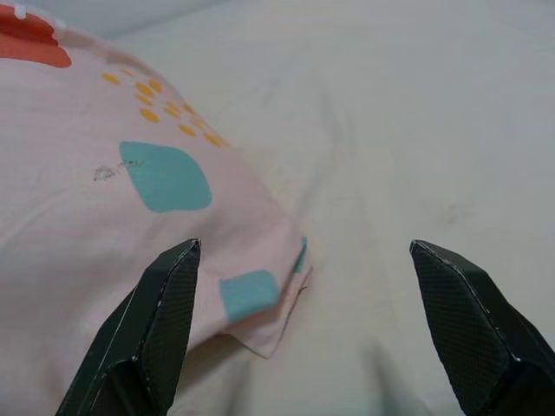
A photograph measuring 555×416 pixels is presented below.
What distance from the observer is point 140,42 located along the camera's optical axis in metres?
0.870

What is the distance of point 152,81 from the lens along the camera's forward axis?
0.941 feet

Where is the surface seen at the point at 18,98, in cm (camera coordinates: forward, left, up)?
(17.9, 13.2, 5.4)

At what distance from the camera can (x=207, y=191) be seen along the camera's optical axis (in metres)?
0.211

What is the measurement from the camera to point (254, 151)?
37.7cm

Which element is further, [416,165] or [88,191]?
[416,165]

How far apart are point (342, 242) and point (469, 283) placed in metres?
0.170

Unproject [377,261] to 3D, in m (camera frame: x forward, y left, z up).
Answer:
(0.235, -0.067, -0.038)

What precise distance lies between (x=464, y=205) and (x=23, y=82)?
0.282m

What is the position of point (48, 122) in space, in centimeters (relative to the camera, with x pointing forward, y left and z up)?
(17.6, 11.5, 4.1)

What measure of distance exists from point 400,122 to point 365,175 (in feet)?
0.274

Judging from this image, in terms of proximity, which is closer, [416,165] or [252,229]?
[252,229]

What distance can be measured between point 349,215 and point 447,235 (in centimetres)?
7.0

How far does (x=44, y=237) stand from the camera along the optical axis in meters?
0.141

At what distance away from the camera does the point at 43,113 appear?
0.583 ft

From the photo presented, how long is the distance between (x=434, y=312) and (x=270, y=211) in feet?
0.541

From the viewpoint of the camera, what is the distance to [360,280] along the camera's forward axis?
0.750ft

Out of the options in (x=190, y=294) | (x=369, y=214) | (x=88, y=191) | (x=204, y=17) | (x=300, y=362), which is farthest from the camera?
(x=204, y=17)

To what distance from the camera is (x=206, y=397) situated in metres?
0.202

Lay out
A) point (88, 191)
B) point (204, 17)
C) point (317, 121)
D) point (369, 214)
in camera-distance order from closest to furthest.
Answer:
point (88, 191)
point (369, 214)
point (317, 121)
point (204, 17)

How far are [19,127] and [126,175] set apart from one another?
0.175 ft

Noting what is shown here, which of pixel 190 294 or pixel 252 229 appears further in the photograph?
pixel 252 229

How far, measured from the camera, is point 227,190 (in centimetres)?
22.8
